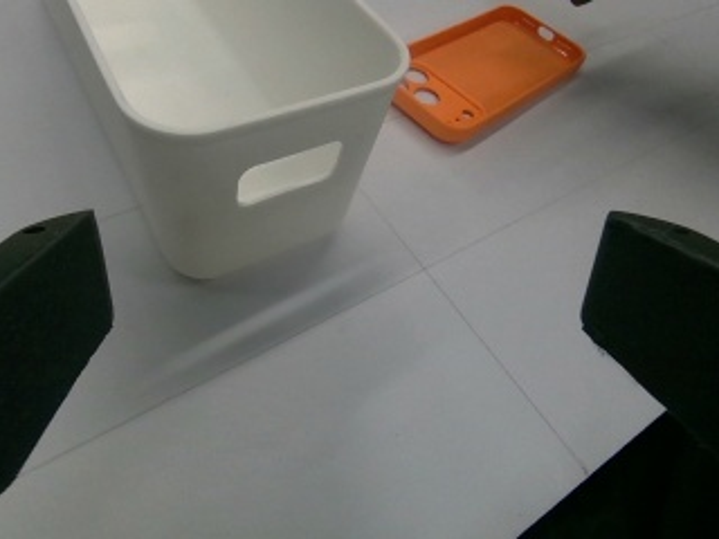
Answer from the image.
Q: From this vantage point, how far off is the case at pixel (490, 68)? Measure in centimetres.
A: 33.3 cm.
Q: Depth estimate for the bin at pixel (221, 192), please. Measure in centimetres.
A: 15.7 cm.
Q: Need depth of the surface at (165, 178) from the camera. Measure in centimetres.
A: 14.6 cm.
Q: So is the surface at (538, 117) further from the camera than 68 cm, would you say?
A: No.
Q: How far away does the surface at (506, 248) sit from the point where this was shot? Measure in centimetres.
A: 25.5 cm.
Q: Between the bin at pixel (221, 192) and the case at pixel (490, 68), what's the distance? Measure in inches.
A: 9.6 in.
